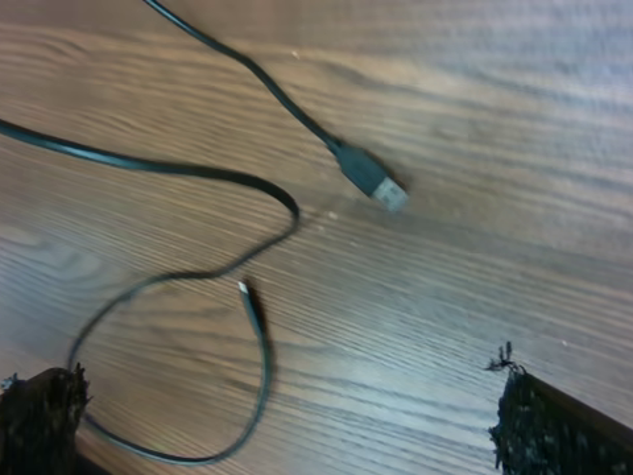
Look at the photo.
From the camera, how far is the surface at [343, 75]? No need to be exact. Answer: 0.22 m
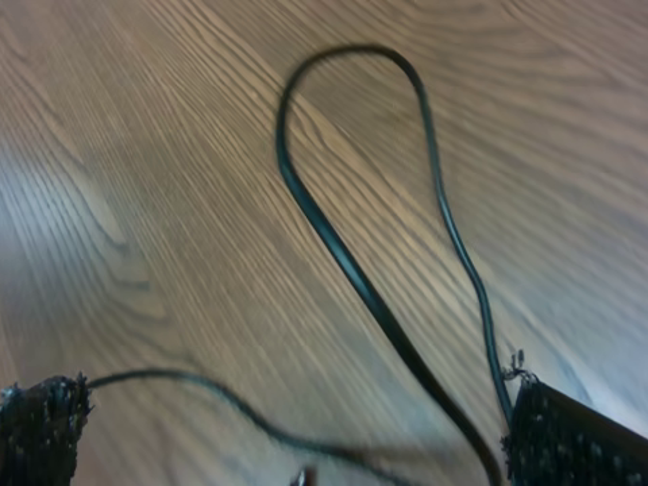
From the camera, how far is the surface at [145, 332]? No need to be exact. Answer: 0.28 m
